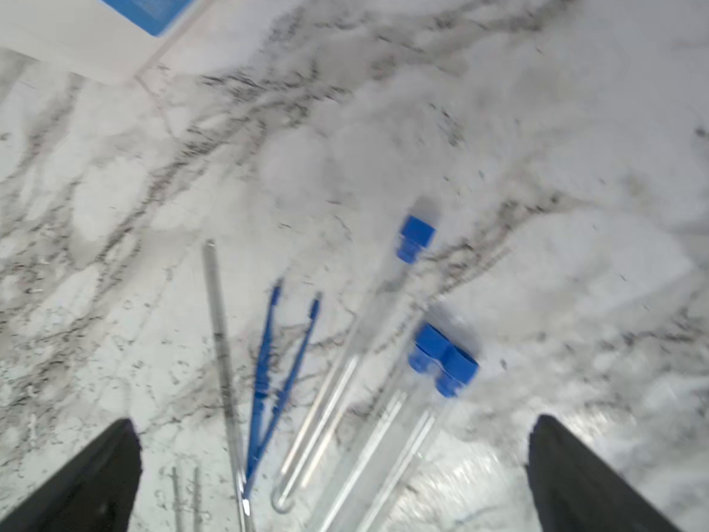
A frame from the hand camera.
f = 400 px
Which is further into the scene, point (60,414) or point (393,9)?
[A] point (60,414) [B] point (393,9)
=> A
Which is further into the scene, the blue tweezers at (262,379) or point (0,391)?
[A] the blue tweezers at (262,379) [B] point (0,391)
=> B
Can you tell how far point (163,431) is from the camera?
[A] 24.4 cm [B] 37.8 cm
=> A
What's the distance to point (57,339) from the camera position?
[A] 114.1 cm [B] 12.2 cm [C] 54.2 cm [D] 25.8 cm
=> D
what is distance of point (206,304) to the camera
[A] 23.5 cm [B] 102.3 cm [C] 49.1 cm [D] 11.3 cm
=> A
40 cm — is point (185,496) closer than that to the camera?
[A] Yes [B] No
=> A
